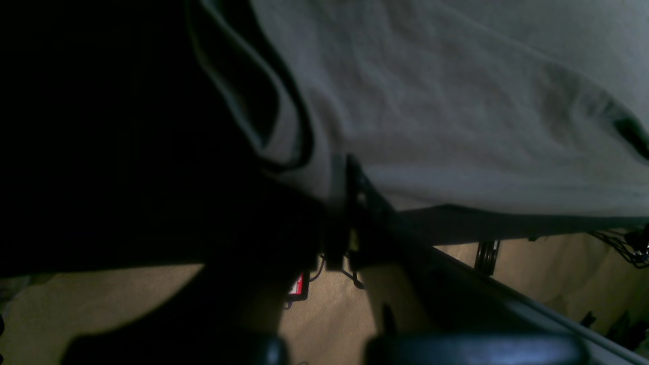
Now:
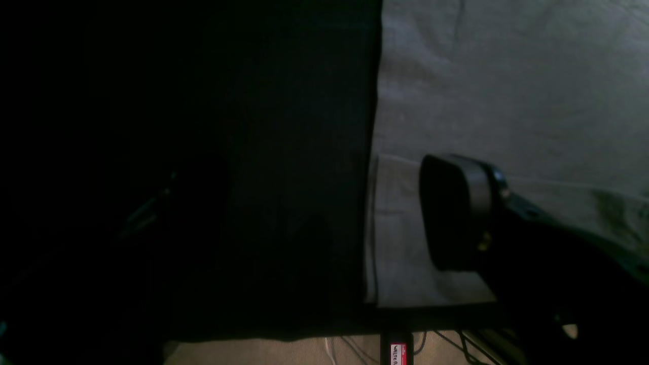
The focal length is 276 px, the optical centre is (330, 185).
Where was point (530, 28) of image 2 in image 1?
out of view
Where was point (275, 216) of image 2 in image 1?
out of view
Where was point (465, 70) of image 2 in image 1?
out of view
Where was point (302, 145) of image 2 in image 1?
out of view
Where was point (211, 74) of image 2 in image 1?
out of view
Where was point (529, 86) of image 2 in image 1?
out of view
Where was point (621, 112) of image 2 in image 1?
out of view
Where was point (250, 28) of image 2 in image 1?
out of view
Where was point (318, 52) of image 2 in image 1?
out of view
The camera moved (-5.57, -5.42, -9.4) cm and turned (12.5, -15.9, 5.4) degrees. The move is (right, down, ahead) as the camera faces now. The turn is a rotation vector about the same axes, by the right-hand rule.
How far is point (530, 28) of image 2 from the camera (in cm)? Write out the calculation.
In image 1: out of view, so can't triangulate
Depth ≈ 23.0 cm
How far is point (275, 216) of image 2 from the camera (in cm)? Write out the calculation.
In image 1: out of view, so can't triangulate
Depth ≈ 19.1 cm
